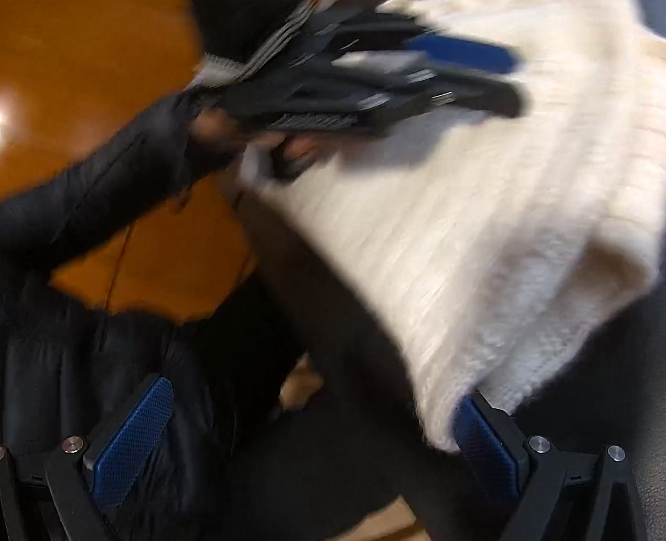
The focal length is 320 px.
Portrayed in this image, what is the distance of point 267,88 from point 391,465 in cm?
20.2

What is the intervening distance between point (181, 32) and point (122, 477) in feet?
4.811

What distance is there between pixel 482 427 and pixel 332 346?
0.151 meters

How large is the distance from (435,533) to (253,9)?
25.8cm

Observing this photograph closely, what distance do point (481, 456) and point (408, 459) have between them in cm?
8.6

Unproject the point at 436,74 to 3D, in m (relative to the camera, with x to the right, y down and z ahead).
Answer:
(0.051, -0.092, 0.126)

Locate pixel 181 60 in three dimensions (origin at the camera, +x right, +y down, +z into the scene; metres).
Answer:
(-0.597, -0.881, 1.012)

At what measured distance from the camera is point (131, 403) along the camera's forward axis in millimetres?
76

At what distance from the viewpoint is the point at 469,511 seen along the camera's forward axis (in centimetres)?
10.7

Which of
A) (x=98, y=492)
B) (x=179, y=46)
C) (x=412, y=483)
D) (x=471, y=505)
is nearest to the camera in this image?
(x=98, y=492)

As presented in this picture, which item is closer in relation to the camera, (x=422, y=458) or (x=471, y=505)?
(x=471, y=505)

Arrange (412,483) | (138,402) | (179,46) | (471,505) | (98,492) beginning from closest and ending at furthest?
(98,492)
(138,402)
(471,505)
(412,483)
(179,46)

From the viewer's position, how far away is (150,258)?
1.132 metres

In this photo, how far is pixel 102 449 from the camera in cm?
5.5

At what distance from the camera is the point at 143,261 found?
3.668ft

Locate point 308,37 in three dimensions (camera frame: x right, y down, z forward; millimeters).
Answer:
(-10, -126, 141)

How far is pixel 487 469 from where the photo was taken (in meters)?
0.068

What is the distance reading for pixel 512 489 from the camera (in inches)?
2.12

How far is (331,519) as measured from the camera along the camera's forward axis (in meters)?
0.234

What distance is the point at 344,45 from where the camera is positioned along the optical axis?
5.84 inches

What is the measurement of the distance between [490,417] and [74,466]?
4.34 inches

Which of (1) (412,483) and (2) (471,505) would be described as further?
(1) (412,483)

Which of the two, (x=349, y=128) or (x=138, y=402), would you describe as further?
(x=349, y=128)
